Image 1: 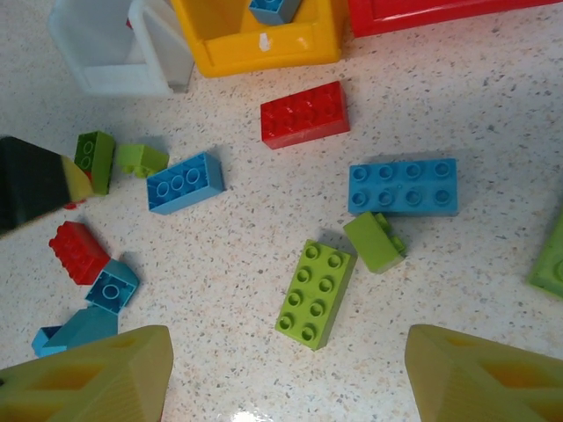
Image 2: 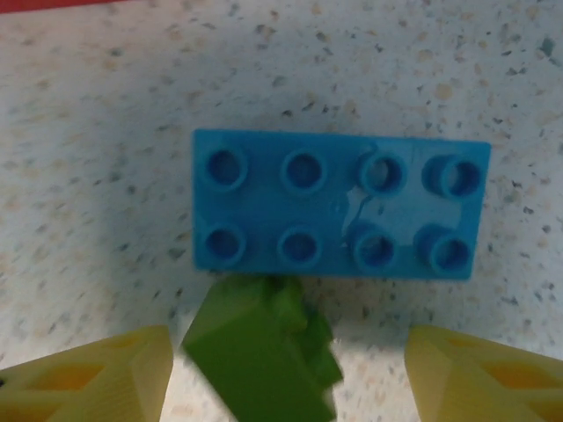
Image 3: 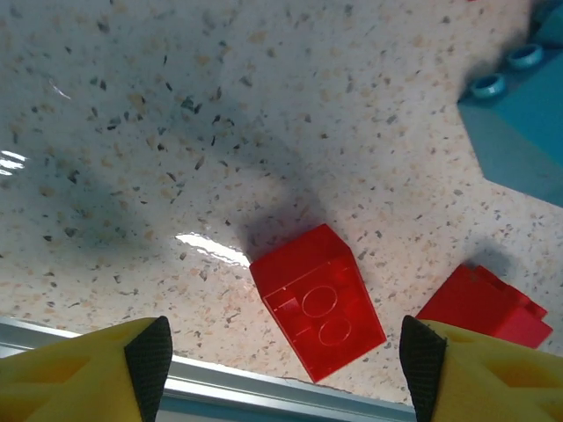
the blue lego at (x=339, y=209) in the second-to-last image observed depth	7 centimetres
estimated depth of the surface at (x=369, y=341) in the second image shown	10 centimetres
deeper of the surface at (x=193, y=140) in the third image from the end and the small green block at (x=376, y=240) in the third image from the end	The surface at (x=193, y=140) in the third image from the end
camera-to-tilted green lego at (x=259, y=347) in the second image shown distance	7 centimetres
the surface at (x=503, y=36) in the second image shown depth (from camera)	9 centimetres
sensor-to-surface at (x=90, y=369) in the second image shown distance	7 centimetres
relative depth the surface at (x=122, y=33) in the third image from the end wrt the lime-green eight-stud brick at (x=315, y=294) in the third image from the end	15 centimetres
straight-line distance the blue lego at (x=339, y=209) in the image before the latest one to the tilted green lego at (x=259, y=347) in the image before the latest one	3 centimetres
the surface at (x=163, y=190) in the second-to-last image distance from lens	9 centimetres
